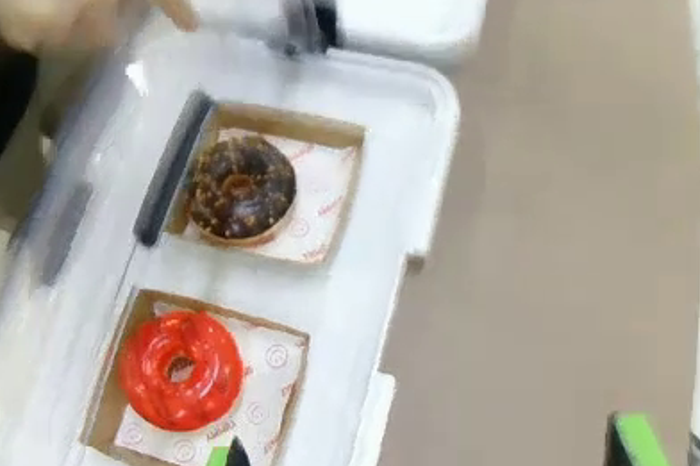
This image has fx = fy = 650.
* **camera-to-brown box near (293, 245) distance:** 51.9 centimeters.
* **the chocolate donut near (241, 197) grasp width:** 8.5 centimeters.
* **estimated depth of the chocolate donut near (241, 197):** 51.1 centimeters.
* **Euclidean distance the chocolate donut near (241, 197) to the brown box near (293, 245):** 5.7 centimeters.
